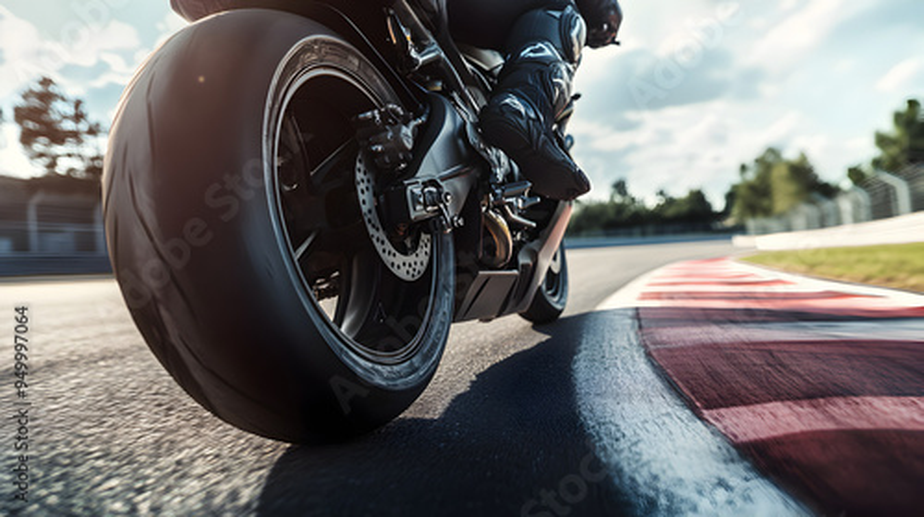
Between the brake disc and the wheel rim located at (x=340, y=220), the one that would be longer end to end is the wheel rim.
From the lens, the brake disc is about 1.092 m away.
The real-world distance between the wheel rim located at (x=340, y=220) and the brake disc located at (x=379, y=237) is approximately 0.070 m.
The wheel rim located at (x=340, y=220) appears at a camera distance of 1.067 m.
